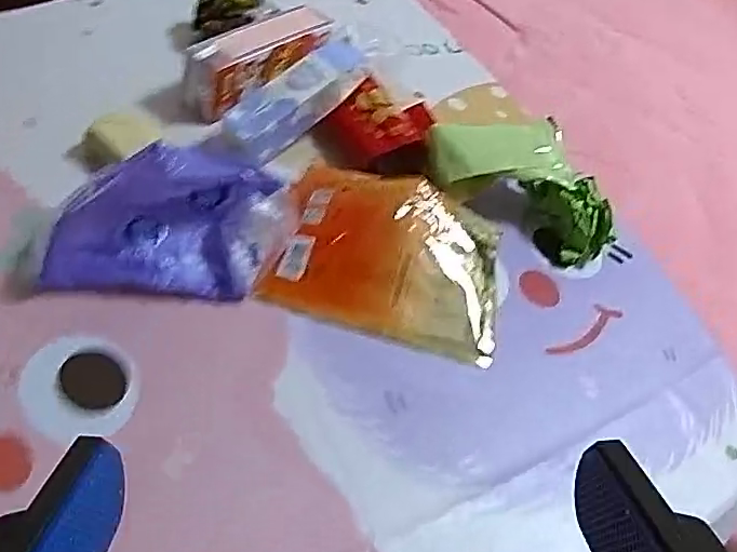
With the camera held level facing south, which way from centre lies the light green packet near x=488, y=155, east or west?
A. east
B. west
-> B.
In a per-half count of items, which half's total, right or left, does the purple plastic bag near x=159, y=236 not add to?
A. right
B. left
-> A.
